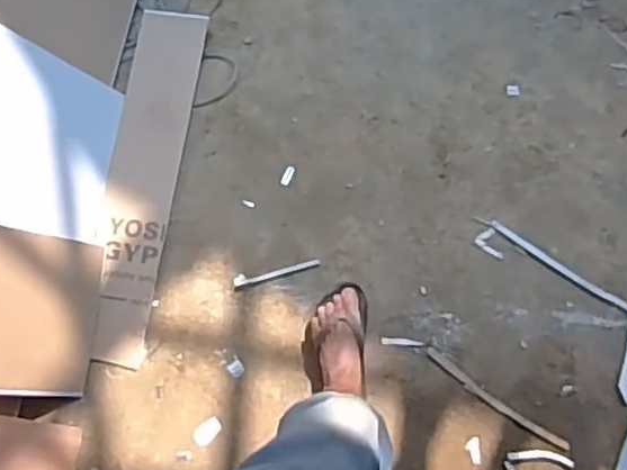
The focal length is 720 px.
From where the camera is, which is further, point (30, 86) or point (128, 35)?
point (128, 35)

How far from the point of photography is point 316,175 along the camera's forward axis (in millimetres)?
1566

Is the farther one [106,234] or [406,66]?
[406,66]

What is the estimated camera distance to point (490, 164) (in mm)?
1589

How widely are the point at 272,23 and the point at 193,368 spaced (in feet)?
2.729

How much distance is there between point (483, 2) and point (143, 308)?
3.808ft

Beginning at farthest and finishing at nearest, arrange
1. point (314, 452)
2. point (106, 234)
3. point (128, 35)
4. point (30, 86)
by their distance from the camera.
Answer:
point (128, 35) → point (106, 234) → point (30, 86) → point (314, 452)

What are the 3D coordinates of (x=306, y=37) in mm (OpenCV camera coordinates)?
(-20, -480, 1705)

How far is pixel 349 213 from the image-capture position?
5.096ft

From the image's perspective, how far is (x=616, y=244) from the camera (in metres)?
1.528

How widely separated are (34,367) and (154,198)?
1.372ft

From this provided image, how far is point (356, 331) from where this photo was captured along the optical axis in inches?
54.25

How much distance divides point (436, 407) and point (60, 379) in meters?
0.731

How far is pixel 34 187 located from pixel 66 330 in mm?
292

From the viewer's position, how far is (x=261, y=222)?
1.538 metres

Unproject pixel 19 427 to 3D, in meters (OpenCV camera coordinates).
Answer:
(-0.548, 0.355, 1.331)

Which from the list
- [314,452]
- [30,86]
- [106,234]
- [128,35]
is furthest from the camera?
[128,35]

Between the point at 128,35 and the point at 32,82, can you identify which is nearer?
the point at 32,82

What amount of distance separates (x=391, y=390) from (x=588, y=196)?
1.942ft

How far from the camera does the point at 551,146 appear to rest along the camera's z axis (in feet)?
5.258

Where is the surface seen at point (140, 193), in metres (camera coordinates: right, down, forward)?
(-0.379, -0.091, 1.532)

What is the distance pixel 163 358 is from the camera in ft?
4.771

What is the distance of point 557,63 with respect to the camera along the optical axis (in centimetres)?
168.8
